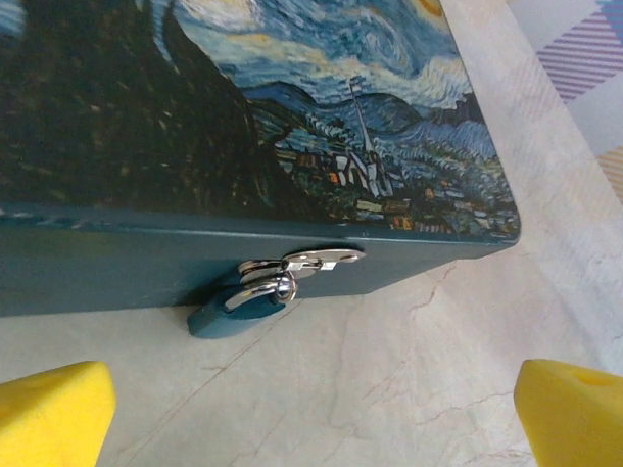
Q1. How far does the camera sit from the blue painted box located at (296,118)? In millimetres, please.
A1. Roughly 92 mm.

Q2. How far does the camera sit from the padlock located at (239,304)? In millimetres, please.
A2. Roughly 115 mm.

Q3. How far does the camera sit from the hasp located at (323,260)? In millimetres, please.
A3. Roughly 99 mm.

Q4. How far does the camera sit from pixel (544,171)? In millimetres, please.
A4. Roughly 390 mm.

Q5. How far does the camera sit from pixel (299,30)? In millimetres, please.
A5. Roughly 105 mm.

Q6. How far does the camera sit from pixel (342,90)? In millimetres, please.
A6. Roughly 106 mm.

